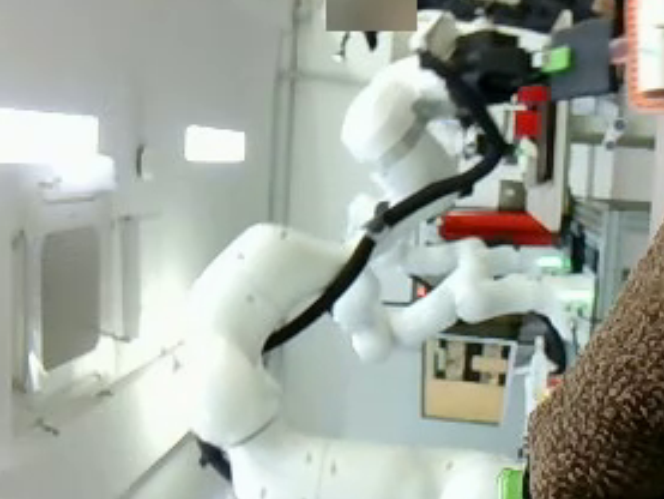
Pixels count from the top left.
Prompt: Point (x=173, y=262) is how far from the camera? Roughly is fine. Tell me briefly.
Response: The range from the camera to point (x=173, y=262) is 14 ft.

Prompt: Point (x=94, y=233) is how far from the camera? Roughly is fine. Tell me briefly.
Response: The range from the camera to point (x=94, y=233) is 12 ft.

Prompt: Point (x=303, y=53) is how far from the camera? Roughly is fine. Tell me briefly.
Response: The range from the camera to point (x=303, y=53) is 20 ft.

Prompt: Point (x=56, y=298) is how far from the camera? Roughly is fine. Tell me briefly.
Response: The range from the camera to point (x=56, y=298) is 10 ft.

